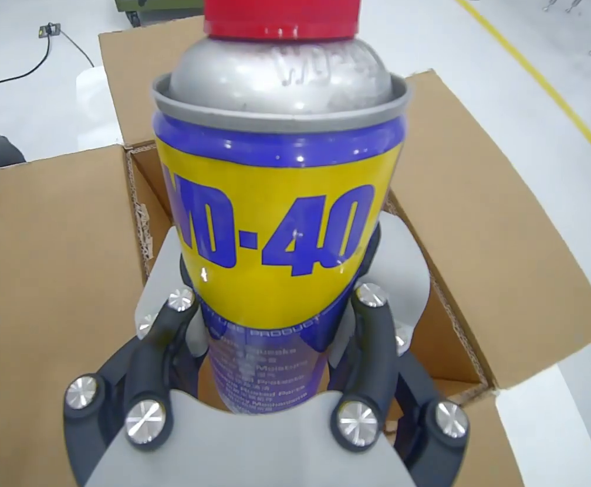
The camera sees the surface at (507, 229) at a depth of 25.6 centimeters.
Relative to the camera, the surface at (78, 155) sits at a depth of 23.6 centimeters.
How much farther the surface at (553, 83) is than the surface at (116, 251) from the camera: 152.6 centimeters.
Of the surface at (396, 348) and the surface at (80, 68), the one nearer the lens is the surface at (396, 348).
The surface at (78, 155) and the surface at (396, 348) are 30.3 centimeters apart.
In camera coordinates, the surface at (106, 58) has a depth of 24.6 centimeters.
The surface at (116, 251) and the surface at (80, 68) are 163.4 centimeters apart.
